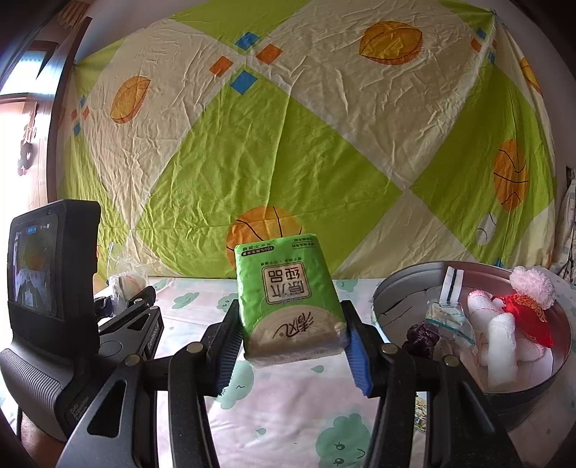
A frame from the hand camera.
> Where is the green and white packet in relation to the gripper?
It is held between the gripper's two black fingers.
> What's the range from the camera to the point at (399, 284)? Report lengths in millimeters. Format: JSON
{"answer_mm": 282}
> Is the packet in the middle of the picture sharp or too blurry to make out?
It is sharp enough to make out clearly.
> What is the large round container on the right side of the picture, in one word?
Bowl
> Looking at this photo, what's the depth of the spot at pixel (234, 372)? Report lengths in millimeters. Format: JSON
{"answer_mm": 212}
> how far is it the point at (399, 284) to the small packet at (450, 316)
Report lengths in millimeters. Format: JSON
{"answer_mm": 118}
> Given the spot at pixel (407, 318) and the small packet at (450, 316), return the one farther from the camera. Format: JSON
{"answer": "spot at pixel (407, 318)"}
